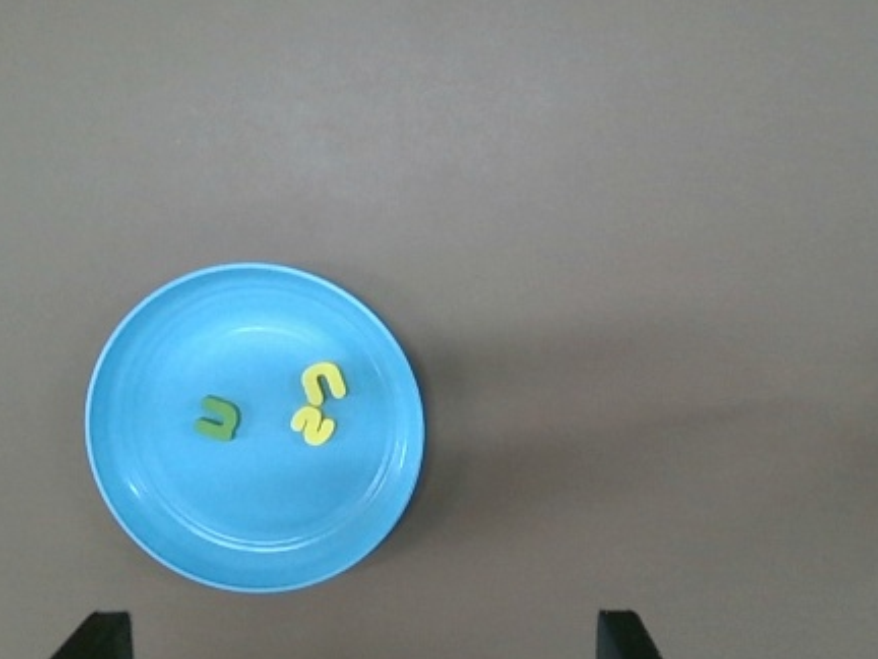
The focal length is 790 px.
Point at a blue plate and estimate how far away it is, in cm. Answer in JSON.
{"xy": [263, 509], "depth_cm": 48.1}
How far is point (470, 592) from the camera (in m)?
0.500
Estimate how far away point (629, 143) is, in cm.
46.4
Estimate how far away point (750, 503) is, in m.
0.495
